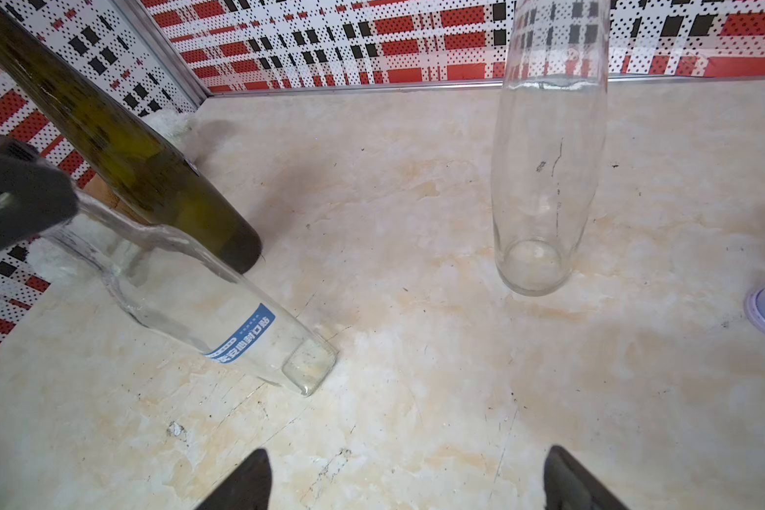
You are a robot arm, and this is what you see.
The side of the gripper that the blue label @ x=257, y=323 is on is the left.
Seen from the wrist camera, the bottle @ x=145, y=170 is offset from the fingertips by twenty-six centimetres to the left.
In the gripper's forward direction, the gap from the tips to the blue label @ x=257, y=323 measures fifteen centimetres.
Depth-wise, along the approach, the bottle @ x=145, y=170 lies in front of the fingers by twenty-seven centimetres.
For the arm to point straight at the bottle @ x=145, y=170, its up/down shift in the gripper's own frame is four centimetres up.
